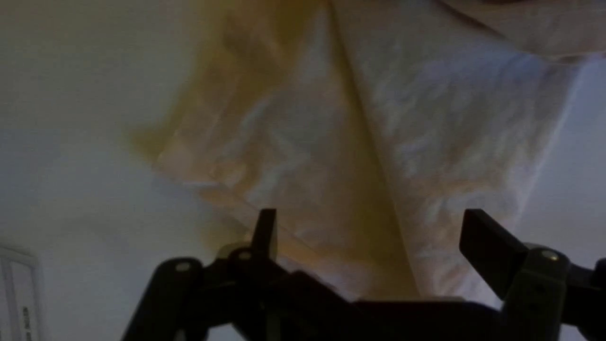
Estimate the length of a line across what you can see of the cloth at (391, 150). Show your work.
True size: about 24.1 cm
Endpoints: (142, 150), (546, 150)
Size in the image = 546 - 142 = 404 px
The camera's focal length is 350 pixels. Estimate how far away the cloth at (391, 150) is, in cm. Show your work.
Distance = focal length * true size / size in the image = 350 * 24.1 / 404 = 20.9 cm
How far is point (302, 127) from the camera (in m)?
0.205
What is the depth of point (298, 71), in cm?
19.3
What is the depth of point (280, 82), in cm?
19.7
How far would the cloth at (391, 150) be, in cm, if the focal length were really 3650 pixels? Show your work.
Distance = focal length * true size / size in the image = 3650 * 24.1 / 404 = 217.7 cm
